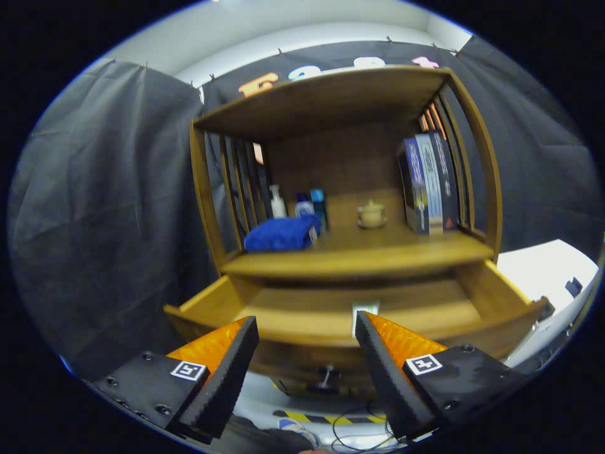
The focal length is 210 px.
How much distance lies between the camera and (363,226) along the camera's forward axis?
2.019ft

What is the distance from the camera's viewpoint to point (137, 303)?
571mm

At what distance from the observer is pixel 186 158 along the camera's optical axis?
0.927 metres

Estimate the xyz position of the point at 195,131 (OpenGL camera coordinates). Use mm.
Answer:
(-261, 270, -406)

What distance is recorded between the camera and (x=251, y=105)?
1.253 feet

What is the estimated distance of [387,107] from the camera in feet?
1.452

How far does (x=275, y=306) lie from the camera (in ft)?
1.490

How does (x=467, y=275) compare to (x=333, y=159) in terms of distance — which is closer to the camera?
(x=467, y=275)

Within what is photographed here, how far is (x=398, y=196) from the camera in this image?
0.618 meters

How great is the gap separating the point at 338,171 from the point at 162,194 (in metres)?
0.772

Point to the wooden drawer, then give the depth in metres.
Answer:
[198, 302], 0.346 metres

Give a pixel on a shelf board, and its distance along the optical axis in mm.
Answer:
[331, 101], 408 mm

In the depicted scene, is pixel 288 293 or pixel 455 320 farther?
pixel 288 293

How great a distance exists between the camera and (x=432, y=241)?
1.297ft

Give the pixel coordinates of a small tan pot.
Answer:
(371, 214)

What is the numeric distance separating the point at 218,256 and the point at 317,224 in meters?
0.298

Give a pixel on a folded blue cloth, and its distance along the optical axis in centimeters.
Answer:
[282, 234], 51.4 centimeters

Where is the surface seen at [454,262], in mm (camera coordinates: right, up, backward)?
(273, -70, -293)

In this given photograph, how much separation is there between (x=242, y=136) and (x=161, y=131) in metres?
0.610

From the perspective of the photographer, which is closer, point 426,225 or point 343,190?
point 426,225

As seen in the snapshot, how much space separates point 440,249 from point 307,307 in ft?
1.056
